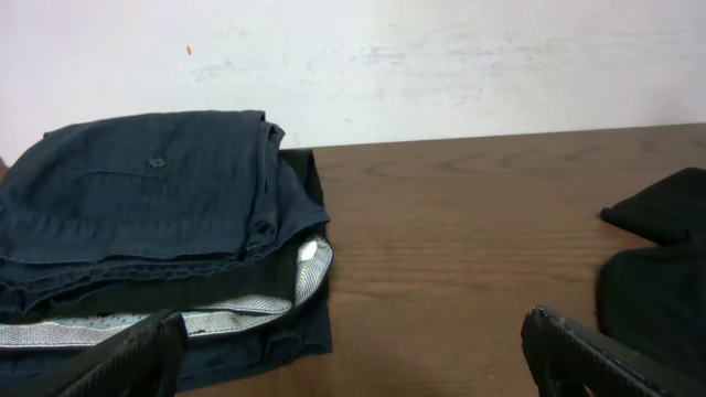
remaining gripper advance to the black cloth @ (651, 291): 6.6 inches
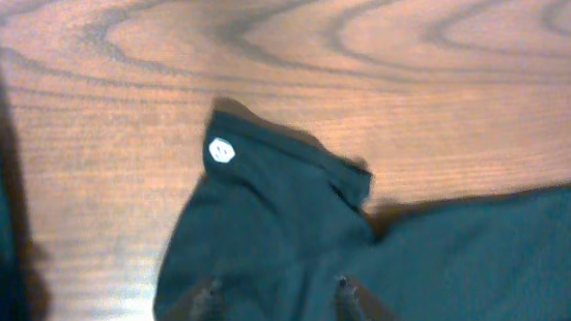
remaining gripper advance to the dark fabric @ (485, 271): 7.3 inches
